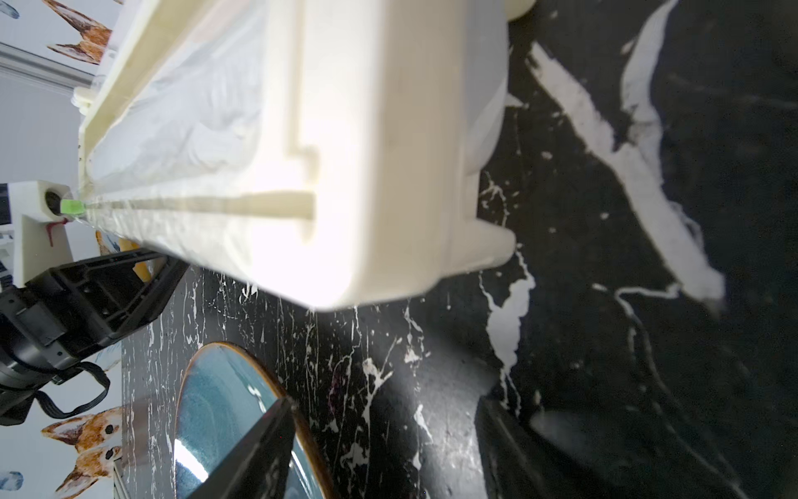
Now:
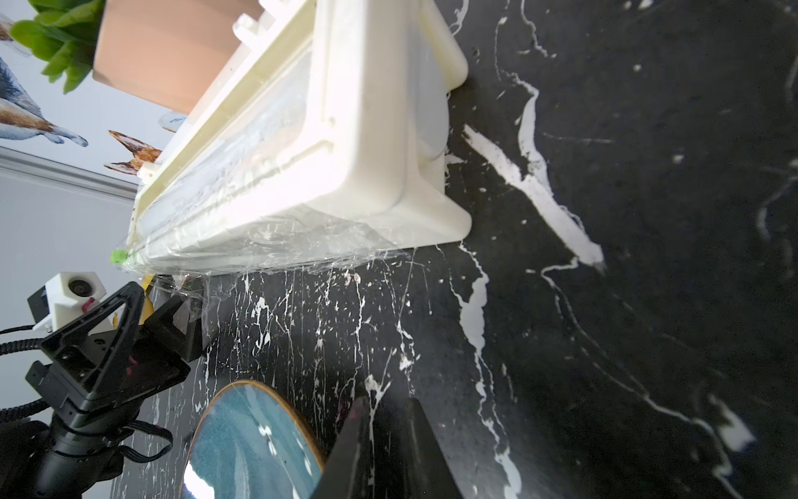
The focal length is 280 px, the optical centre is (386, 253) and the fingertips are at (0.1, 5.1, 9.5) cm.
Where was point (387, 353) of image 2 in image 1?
[390, 340]
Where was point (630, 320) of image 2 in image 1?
[741, 388]
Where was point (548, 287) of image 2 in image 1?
[623, 314]
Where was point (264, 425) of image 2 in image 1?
[251, 385]
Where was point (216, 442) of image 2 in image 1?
[205, 392]
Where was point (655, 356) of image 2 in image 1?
[767, 441]
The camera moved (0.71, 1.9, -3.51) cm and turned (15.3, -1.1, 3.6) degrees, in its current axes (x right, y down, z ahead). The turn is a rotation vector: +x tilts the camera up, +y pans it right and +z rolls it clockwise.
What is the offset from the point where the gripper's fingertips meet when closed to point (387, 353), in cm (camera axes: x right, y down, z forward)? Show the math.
Same point in image 1: (390, 340)
Lens distortion: small
With the camera's turn undone = (390, 340) rotated by (-15.3, 1.1, -3.6) degrees = (405, 431)
Shift in y = 431 - 353 = 78 px
Pixels from centre = 431 - 253 = 178 px
Depth = (focal length * move down - pixels from centre * move ahead) / shift = (280 * 1.9 - 178 * (-3.51)) / 78 = (532 - (-624.78)) / 78 = 1156.78 / 78 = 14.8 cm
Right of the camera ≈ 0.1 cm
Down from the camera ≈ 5.0 cm
From the fingertips = (right, down, depth) - fingertips = (0.1, 5.0, 14.8) - (0.1, 5.1, 9.5) = (0.0, -0.1, 5.3) cm
If I closed now, would that point be between the fingertips? no
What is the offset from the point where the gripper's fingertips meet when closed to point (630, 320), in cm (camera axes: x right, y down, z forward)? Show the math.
Same point in image 1: (741, 388)
Lens distortion: small
With the camera's turn undone = (741, 388) rotated by (-15.3, 1.1, -3.6) degrees = (835, 472)
Shift in x = 835 - 630 = 205 px
Pixels from centre = 835 - 386 = 449 px
Depth = (focal length * move right - pixels from centre * move ahead) / shift = (280 * 0.71 - 449 * (-3.51)) / 205 = (198.8 - (-1575.99)) / 205 = 1774.79 / 205 = 8.7 cm
Right of the camera ≈ 7.6 cm
Down from the camera ≈ 1.9 cm
From the fingertips = (right, down, depth) - fingertips = (7.6, 1.9, 8.7) - (0.1, 5.1, 9.5) = (7.5, -3.2, -0.8) cm
If I closed now, would that point be between the fingertips? no
